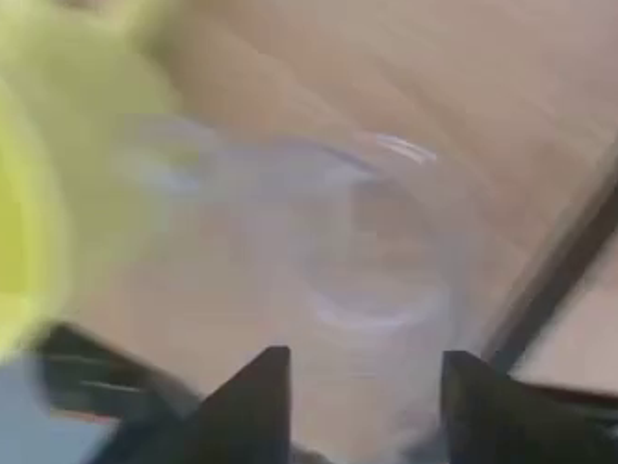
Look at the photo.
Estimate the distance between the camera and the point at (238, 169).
About 8.5 inches

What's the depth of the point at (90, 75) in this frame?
About 6.1 inches

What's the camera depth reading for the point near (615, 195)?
About 6.3 inches

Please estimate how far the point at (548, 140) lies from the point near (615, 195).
About 1.4 inches

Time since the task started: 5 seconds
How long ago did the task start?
The task started 5 seconds ago.

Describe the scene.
A blurry view looks down on a light wooden-looking surface with a clear, see-through container in the middle. A bright yellow-green object sits at the left, and a dark bar runs diagonally at the right. Two dark gripper fingers reach in from the bottom edge.

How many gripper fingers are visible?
Two fingers

